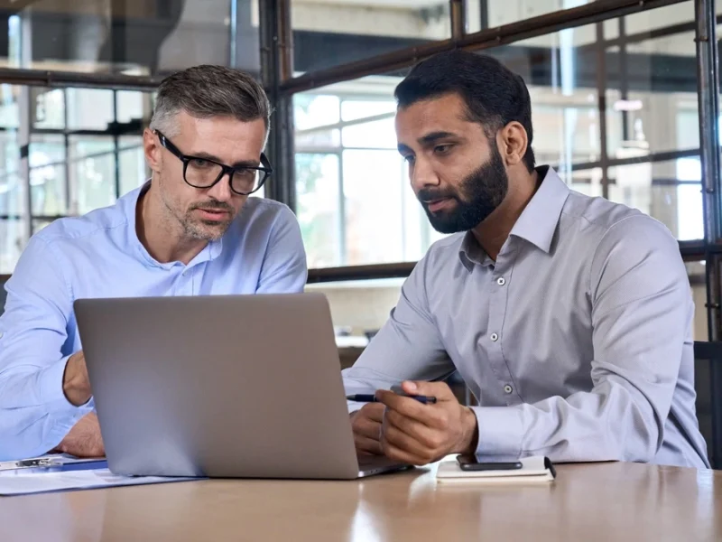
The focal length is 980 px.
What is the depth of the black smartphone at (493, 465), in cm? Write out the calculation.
Edges: (458, 463), (522, 463)
True size across the view ≈ 9.0 cm
Size in pixels = 522 - 458 = 64 px
Distance = focal length × true size / size in pixels = 980 × 9.0 / 64 = 137.8 cm
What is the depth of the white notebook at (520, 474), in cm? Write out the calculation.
Edges: (436, 470), (555, 469)
True size across the view ≈ 16.1 cm
Size in pixels = √((555 - 436)² + (470 - 469)²) = 119 px
Distance = focal length × true size / size in pixels = 980 × 16.1 / 119 = 132.6 cm
